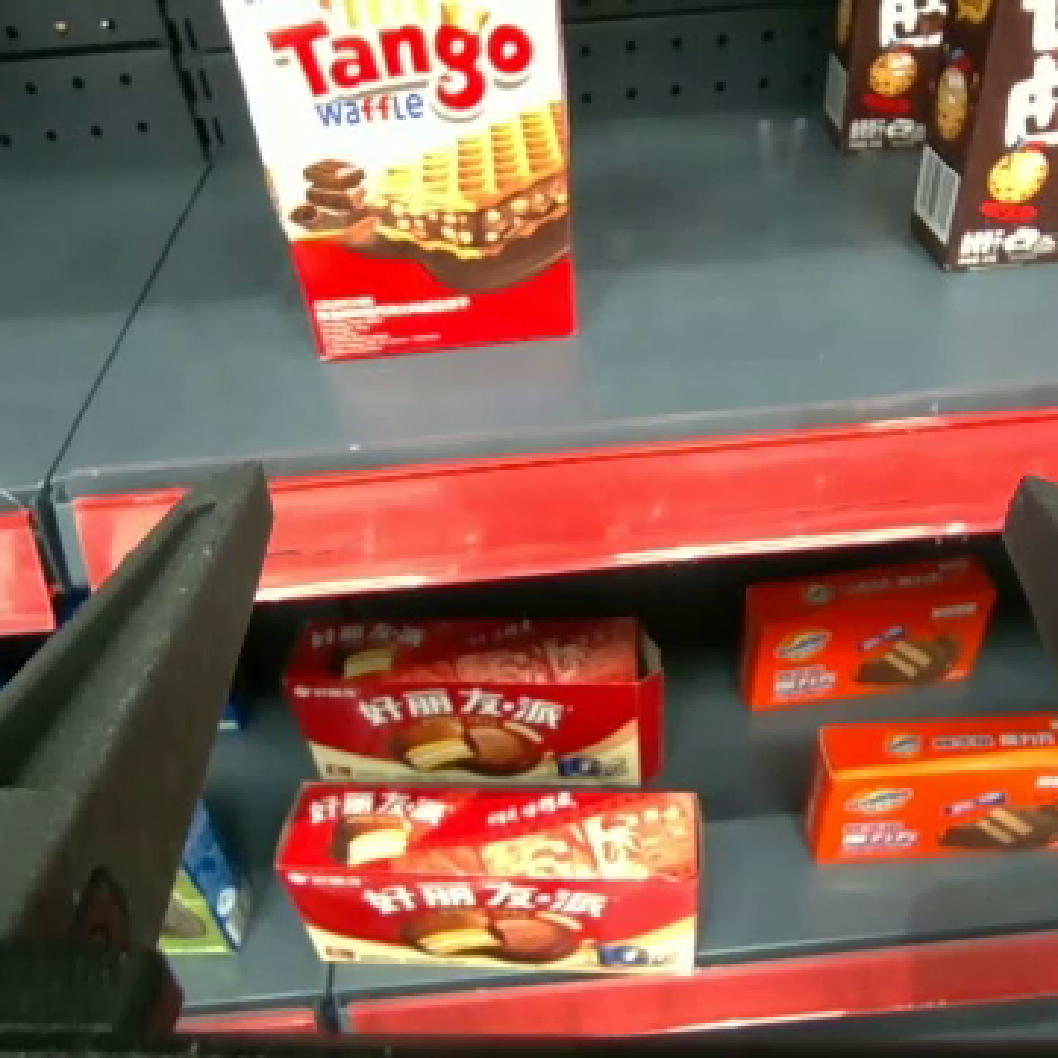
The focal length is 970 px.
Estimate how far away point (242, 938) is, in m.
0.610
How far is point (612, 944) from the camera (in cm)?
56.2
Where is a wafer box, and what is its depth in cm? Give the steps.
Position in the image: (409, 107)
Endpoints: (269, 180), (568, 159)
Span in pixels = sqrt((568 - 269)^2 + (180 - 159)^2) = 300 px
Actual span: about 9.7 cm
Distance = focal length * actual span / span in pixels = 970 * 9.7 / 300 = 31.4 cm
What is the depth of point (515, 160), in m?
0.315
